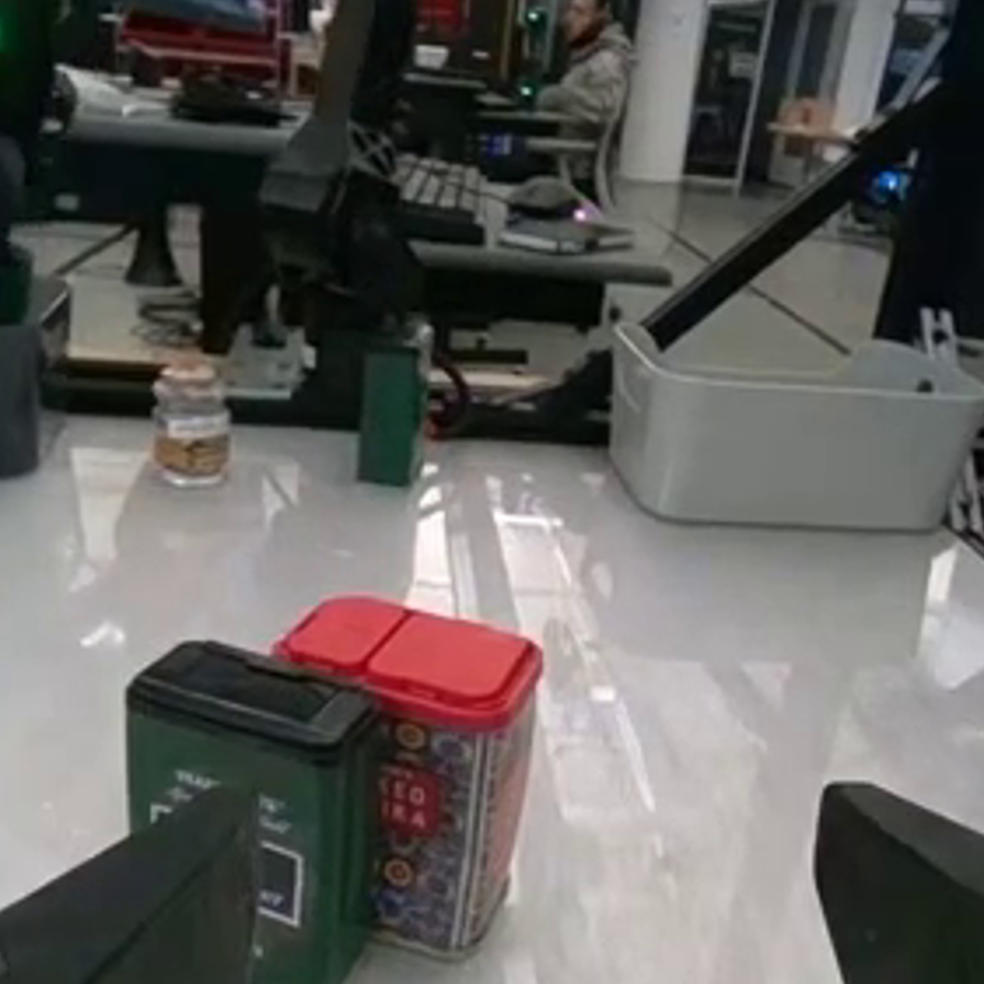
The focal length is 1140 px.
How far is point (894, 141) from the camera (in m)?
0.71
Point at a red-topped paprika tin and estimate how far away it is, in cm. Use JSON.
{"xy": [449, 670], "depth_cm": 29.0}
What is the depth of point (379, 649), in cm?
29.6
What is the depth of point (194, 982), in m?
0.09
